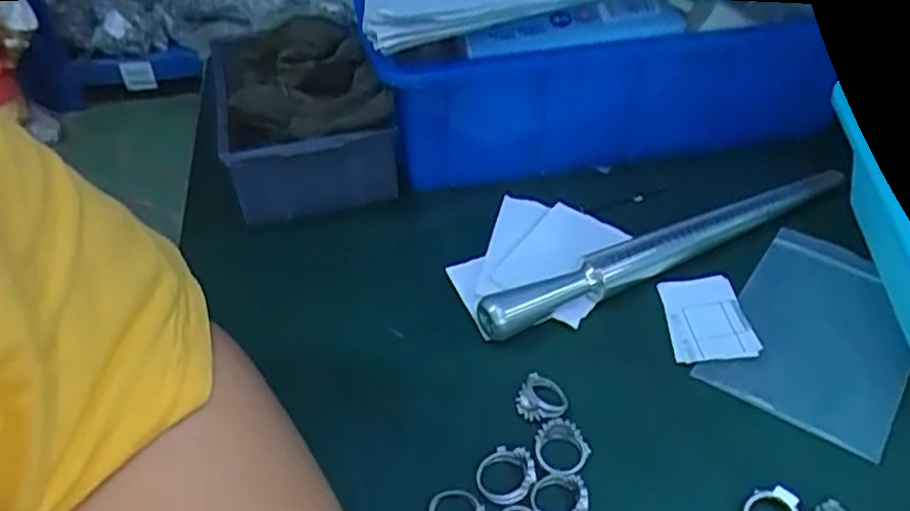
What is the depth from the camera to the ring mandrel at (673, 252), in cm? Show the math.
Edge pixels: (479, 324), (844, 175)
Real size parallel to the image plane ≈ 20.5 cm
Size in pixels = √((844 - 479)² + (324 - 175)²) = 394 px
Focal length ≈ 730 px
Distance from the camera = focal length × real size / size in pixels = 730 × 20.5 / 394 = 38.0 cm
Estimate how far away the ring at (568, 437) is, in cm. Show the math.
Edge pixels: (534, 450), (591, 450)
Real size parallel to the image plane ≈ 2.4 cm
Size in pixels = 591 - 534 = 57 px
Distance from the camera = focal length × real size / size in pixels = 730 × 2.4 / 57 = 30.7 cm
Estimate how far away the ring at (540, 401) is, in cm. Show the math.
Edge pixels: (514, 400), (568, 401)
Real size parallel to the image plane ≈ 2.4 cm
Size in pixels = √((568 - 514)² + (401 - 400)²) = 54 px
Distance from the camera = focal length × real size / size in pixels = 730 × 2.4 / 54 = 32.4 cm
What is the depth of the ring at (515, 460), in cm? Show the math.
Edge pixels: (475, 475), (536, 475)
Real size parallel to the image plane ≈ 2.5 cm
Size in pixels = 536 - 475 = 61 px
Distance from the camera = focal length × real size / size in pixels = 730 × 2.5 / 61 = 29.9 cm
